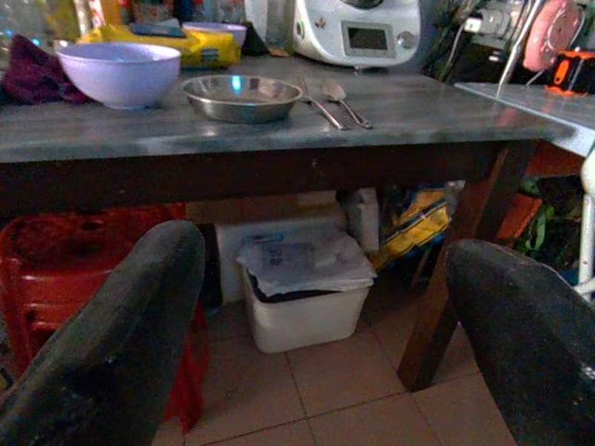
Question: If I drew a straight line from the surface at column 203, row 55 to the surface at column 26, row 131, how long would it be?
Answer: 36.7 centimeters

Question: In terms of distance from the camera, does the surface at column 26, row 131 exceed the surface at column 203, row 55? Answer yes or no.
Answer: no

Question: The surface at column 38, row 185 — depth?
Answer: 40.7 centimeters

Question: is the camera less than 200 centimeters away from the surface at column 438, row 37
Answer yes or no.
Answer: yes

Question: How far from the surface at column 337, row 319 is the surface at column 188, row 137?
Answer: 73.7 centimeters

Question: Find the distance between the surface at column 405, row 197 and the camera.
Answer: 103.7 centimeters

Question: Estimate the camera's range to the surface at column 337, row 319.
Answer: 102.2 centimeters

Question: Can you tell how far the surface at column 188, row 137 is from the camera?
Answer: 41.8 centimeters

